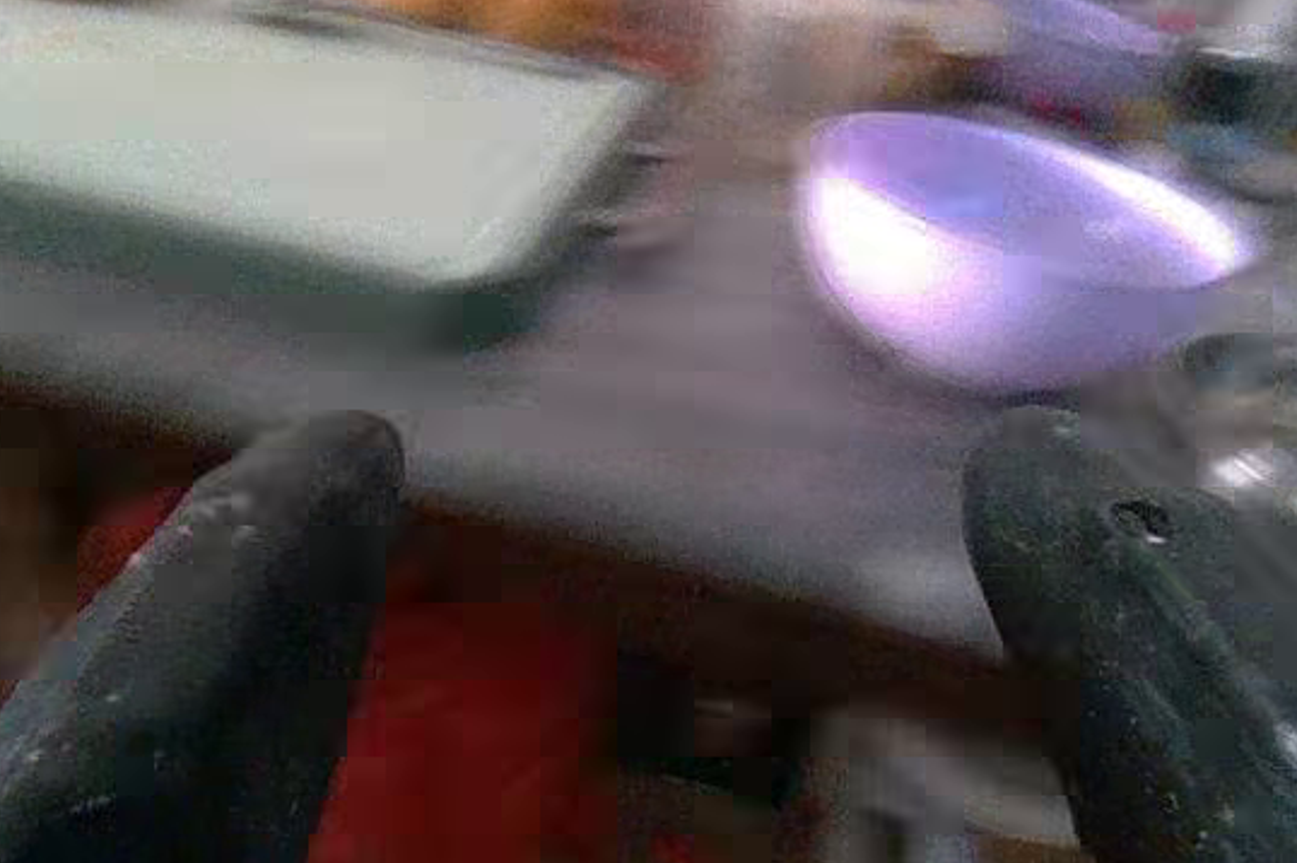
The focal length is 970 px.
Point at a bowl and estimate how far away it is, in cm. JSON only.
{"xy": [1117, 251], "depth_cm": 31.8}
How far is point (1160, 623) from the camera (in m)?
0.066
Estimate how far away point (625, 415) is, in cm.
26.8
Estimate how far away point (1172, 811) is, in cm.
6.3
